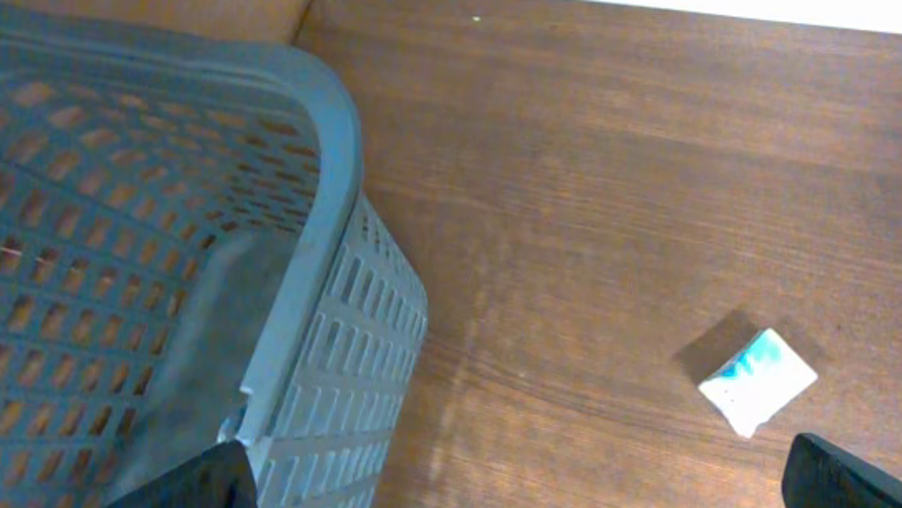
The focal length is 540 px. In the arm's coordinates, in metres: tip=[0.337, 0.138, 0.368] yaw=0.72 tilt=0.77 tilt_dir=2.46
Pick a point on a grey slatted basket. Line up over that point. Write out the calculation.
Grey slatted basket: at (307, 227)
Going straight down, the gripper lands at: (589, 450)
Error right in the picture ≈ -0.106 m
Error up in the picture ≈ 0.090 m
Picture right, in the arm's axes = (cos(yaw), sin(yaw)) = (cos(0.72), sin(0.72)) = (0.752, 0.659)
Picture up, in the arm's axes = (-sin(yaw), cos(yaw)) = (-0.659, 0.752)
Move = error right · picture right + error up · picture up = -0.106 · (0.752, 0.659) + 0.090 · (-0.659, 0.752) = (-0.139, -0.002) m
Goal = tip + move = (0.337, 0.138) + (-0.139, -0.002) = (0.198, 0.136) m
Distance to move = √((-0.139)² + (-0.002)²) = 0.139 m
Lined up before the move (within 0.02 m)? 0.139 ≥ 0.02, so no
